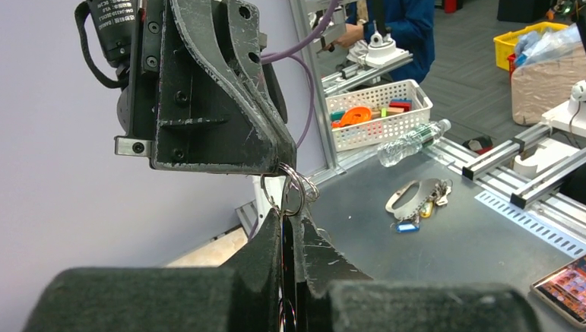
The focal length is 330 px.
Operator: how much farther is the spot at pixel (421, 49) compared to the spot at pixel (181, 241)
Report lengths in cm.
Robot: 69.0 cm
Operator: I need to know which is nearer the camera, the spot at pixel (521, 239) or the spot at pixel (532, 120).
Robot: the spot at pixel (521, 239)
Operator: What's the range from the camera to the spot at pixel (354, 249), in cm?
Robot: 68.2 cm
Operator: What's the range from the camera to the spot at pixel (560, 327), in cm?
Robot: 47.7 cm
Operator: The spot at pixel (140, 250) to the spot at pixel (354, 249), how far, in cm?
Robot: 52.3 cm
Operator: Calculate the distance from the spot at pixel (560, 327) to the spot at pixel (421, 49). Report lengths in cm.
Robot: 132.8 cm
